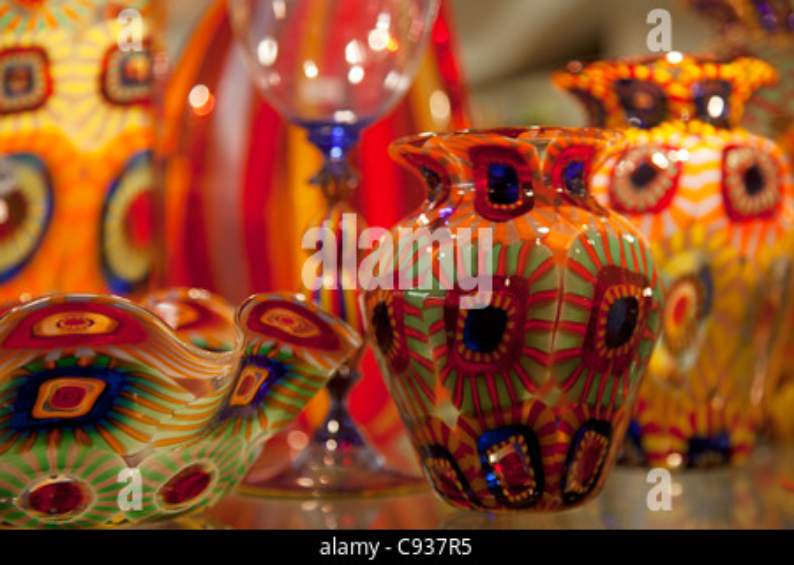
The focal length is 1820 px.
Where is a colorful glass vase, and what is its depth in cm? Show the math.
Location: (523, 318)
Edge pixels: (505, 131), (523, 509)
Apparent size = √((523 - 505)² + (509 - 131)²) = 378 px
Actual size ≈ 13.0 cm
Distance = focal length · actual size / apparent size = 1820 · 13.0 / 378 = 62.6 cm
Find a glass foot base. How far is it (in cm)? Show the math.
Location: (336, 475)
Edge pixels: (239, 486), (422, 477)
Apparent size = √((422 - 239)² + (486 - 477)²) = 183 px
Actual size ≈ 7.2 cm
Distance = focal length · actual size / apparent size = 1820 · 7.2 / 183 = 71.6 cm
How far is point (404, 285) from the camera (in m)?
0.624
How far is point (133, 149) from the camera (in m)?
0.810
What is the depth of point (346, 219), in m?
0.737
